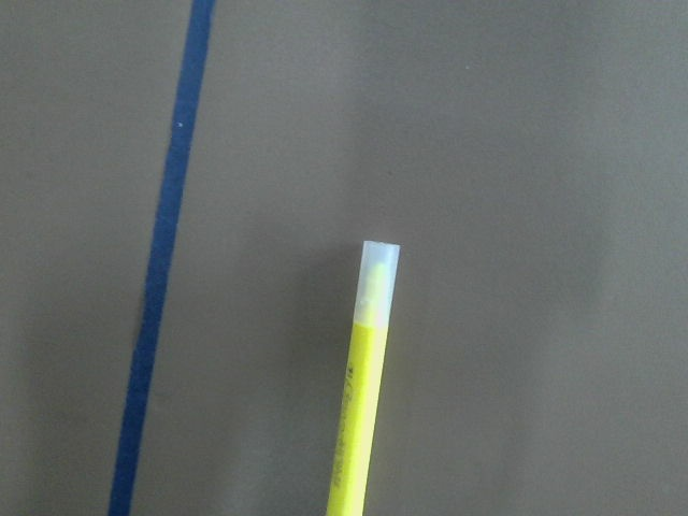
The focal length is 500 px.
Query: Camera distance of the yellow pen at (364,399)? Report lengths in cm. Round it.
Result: 22
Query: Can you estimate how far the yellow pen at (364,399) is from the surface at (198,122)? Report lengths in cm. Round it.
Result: 14
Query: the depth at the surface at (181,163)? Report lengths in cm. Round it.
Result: 22
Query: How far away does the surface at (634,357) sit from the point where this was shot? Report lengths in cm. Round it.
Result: 23
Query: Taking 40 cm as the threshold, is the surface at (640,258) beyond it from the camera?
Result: no
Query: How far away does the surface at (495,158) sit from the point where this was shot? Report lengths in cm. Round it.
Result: 22
